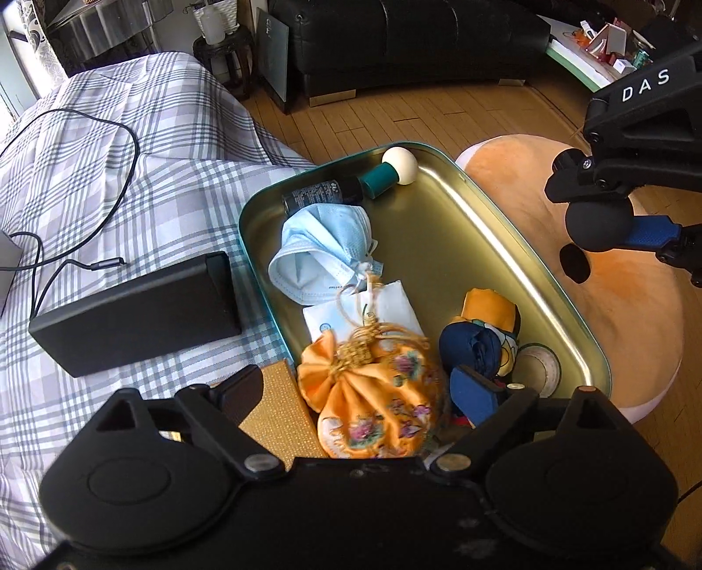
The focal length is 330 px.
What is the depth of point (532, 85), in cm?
111.4
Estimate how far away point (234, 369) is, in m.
0.216
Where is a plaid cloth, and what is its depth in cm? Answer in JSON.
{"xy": [205, 157], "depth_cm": 31.1}
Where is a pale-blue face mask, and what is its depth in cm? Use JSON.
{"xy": [327, 246], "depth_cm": 23.9}
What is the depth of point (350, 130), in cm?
89.8
